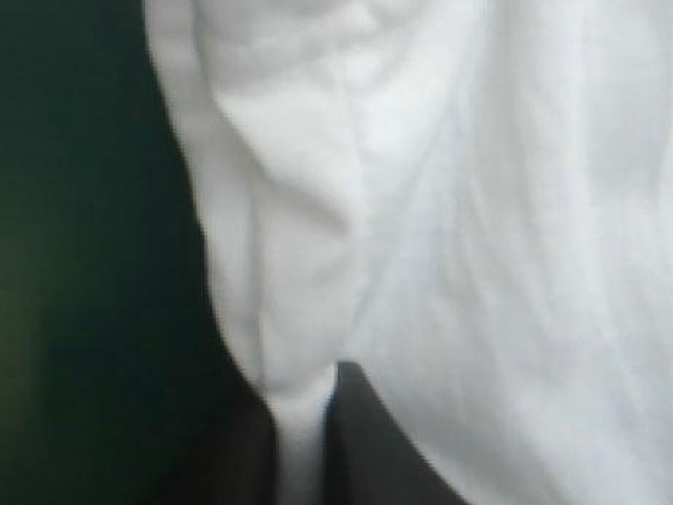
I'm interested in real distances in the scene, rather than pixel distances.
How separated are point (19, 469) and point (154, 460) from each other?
0.02 m

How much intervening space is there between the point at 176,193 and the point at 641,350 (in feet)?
0.29

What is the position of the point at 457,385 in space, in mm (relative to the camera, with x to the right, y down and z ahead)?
(21, 23, 128)

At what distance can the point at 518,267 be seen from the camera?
12.7cm

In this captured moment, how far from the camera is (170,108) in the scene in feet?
0.38

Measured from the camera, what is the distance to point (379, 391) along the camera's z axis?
12.7 centimetres

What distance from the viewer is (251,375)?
0.11m

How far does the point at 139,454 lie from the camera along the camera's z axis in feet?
0.41

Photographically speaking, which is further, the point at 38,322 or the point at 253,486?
the point at 38,322

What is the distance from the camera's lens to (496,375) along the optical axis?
0.422 ft

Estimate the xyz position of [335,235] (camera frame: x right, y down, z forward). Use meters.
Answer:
(0.000, -0.003, 0.117)

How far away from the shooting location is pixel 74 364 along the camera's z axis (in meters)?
0.12

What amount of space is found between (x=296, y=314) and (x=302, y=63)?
0.04 m

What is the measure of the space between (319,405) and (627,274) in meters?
0.06

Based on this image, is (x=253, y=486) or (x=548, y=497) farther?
(x=548, y=497)

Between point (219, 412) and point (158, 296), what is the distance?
0.03 m

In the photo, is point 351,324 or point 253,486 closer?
point 253,486

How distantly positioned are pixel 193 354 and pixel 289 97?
0.152 feet

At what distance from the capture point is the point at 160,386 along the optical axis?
0.12m

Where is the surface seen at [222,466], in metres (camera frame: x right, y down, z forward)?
(-0.013, 0.025, 0.084)

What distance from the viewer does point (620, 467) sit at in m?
0.14
